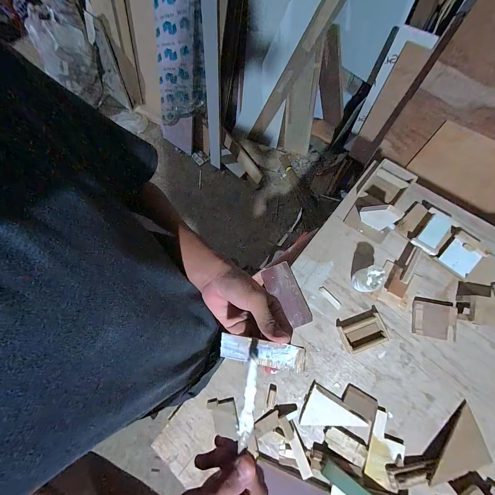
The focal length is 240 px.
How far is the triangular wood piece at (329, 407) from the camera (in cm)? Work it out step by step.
Edge pixels: (309, 388), (367, 426)
Actual size ≈ 18.4 cm
Size in the image = sqrt((367 - 309)^2 + (426 - 388)^2) = 69 px
Distance from the camera = focal length * actual size / size in the image = 240 * 18.4 / 69 = 64.0 cm
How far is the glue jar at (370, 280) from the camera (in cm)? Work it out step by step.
Edge pixels: (351, 278), (385, 278)
Actual size ≈ 9.3 cm
Size in the image = 385 - 351 = 34 px
Distance from the camera = focal length * actual size / size in the image = 240 * 9.3 / 34 = 65.6 cm
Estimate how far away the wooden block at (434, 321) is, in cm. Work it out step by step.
Edge pixels: (411, 319), (457, 319)
Actual size ≈ 12.5 cm
Size in the image = 457 - 411 = 46 px
Distance from the camera = focal length * actual size / size in the image = 240 * 12.5 / 46 = 65.2 cm
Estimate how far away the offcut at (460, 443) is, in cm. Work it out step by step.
Edge pixels: (462, 401), (487, 465)
Actual size ≈ 16.5 cm
Size in the image = sqrt((487 - 462)^2 + (465 - 401)^2) = 69 px
Distance from the camera = focal length * actual size / size in the image = 240 * 16.5 / 69 = 57.4 cm
